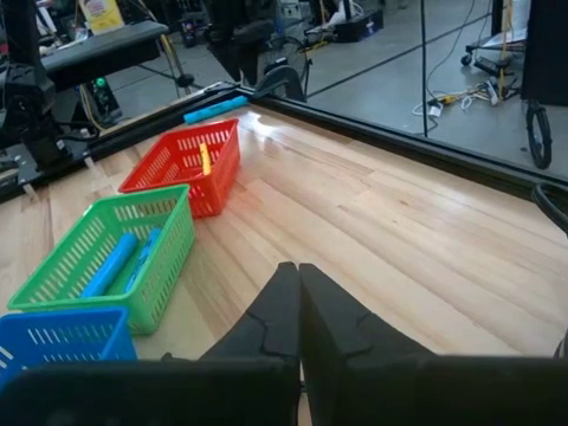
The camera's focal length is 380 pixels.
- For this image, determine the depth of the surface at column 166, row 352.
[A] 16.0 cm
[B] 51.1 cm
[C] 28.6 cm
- [C]
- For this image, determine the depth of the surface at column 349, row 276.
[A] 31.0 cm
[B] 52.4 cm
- [A]
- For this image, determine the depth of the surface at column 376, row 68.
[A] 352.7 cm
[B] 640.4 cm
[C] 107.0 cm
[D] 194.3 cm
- [A]
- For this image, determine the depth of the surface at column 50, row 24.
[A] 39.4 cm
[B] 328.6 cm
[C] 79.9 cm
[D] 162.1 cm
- [B]
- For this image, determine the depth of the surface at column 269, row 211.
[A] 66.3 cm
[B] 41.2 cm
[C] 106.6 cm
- [B]
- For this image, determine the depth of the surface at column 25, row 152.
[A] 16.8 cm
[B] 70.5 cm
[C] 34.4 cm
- [B]
